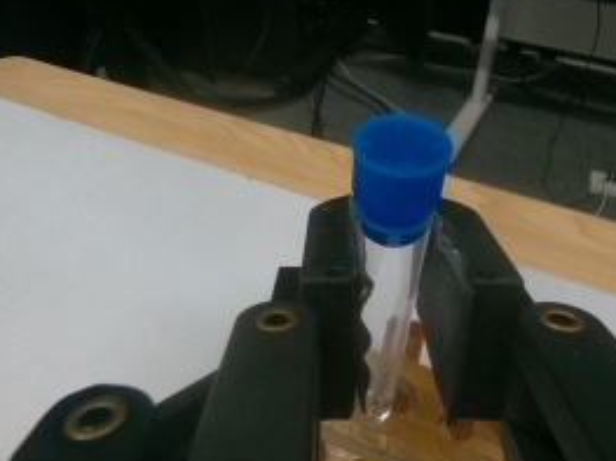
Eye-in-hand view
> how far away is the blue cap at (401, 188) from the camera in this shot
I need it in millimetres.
Somewhere near 68 millimetres.
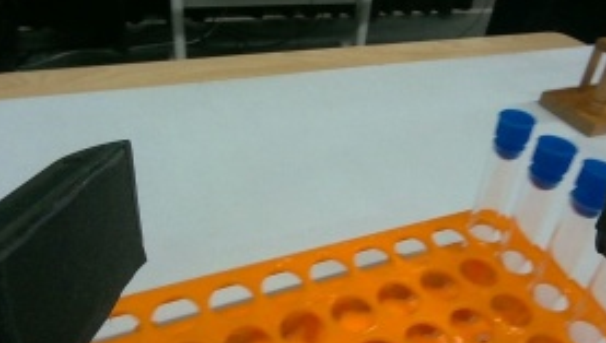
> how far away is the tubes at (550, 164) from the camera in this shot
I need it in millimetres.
Somewhere near 191 millimetres.
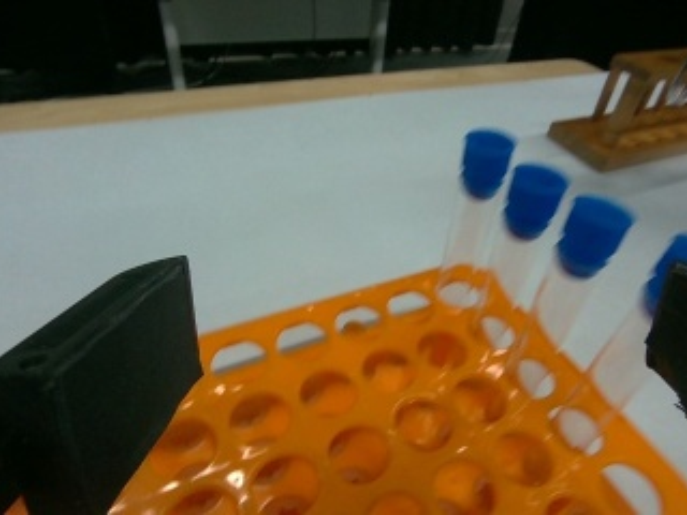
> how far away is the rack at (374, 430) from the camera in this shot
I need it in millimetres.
Somewhere near 144 millimetres.
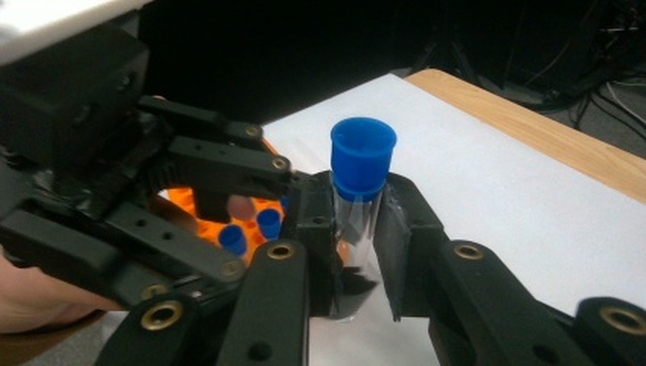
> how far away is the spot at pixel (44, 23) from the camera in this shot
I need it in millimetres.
Somewhere near 95 millimetres.
